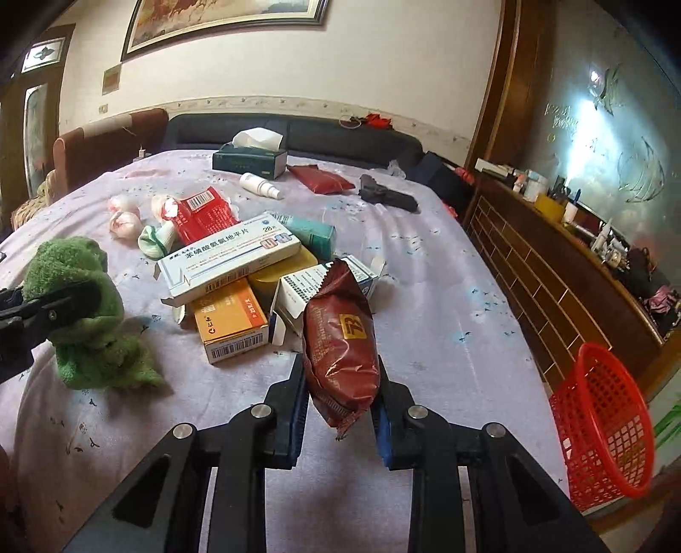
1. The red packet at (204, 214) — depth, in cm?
about 24.2 centimetres
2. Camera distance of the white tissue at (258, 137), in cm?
about 46.3 centimetres
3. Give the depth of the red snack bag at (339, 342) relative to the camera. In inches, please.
about 3.8 inches
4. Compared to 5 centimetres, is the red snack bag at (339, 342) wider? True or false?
false
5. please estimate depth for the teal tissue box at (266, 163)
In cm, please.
about 45.6 centimetres
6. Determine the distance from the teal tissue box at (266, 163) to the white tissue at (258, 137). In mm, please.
about 80 millimetres
